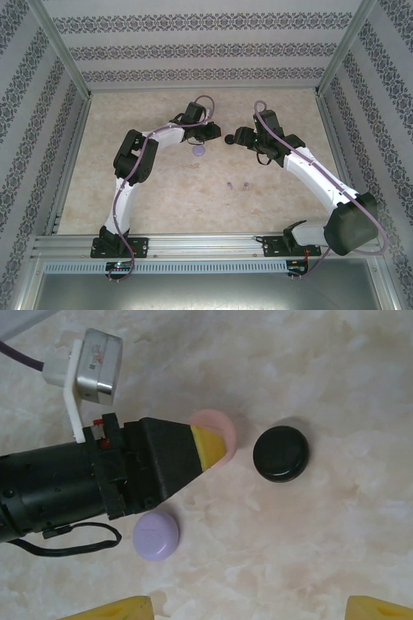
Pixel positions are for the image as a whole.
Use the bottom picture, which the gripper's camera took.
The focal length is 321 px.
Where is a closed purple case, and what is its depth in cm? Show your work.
Location: (156, 535)
Edge pixels: (134, 546), (178, 524)
Size in the image = sqrt((178 - 134)^2 + (546 - 524)^2) = 49 px
True size: about 4.9 cm
Distance = focal length * true size / size in the image = 321 * 4.9 / 49 = 32.1 cm
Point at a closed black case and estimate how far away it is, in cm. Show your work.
Location: (281, 453)
Edge pixels: (253, 454), (309, 454)
Size in the image = 309 - 253 = 56 px
True size: about 4.8 cm
Distance = focal length * true size / size in the image = 321 * 4.8 / 56 = 27.5 cm
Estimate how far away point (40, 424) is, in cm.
44.5
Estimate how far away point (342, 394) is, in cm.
27.3
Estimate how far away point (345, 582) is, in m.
0.246
